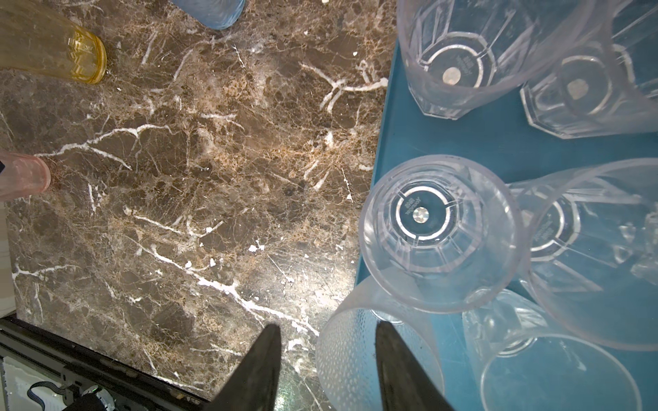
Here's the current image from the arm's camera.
Range to the surface at 346,349?
147 mm
Which object has the greater depth, the surface at 144,244 or the surface at 542,249?
The surface at 144,244
What's the depth of the surface at 331,125 in this frame?
233 mm
How far off is the surface at 293,386 from whoever took this picture?
280 mm
Nearer to camera: the surface at 62,33, or the surface at 64,185?
The surface at 62,33
